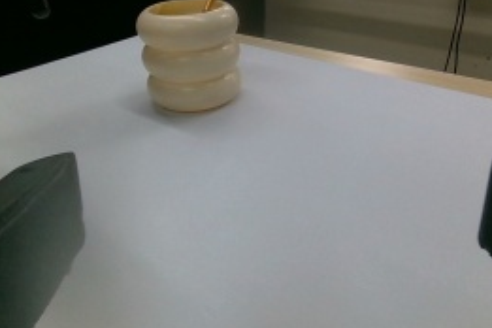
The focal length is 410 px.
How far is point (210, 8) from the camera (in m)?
0.435
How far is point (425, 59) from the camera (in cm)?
150.1
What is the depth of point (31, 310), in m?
0.069
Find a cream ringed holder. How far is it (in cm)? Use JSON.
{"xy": [191, 55], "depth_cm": 39.0}
